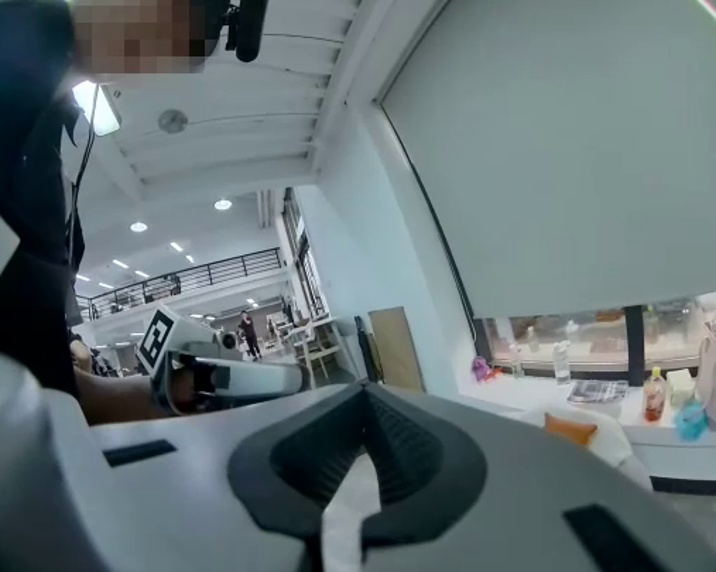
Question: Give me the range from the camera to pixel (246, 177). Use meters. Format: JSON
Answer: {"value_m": 2.108}

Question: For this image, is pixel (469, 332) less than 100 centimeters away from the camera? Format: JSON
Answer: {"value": false}

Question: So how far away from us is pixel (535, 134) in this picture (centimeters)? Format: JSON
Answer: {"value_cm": 63.0}

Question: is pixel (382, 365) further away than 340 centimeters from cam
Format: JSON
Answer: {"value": false}

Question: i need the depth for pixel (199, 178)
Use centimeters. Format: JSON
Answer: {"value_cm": 192.5}

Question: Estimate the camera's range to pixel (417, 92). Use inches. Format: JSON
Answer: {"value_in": 43.6}

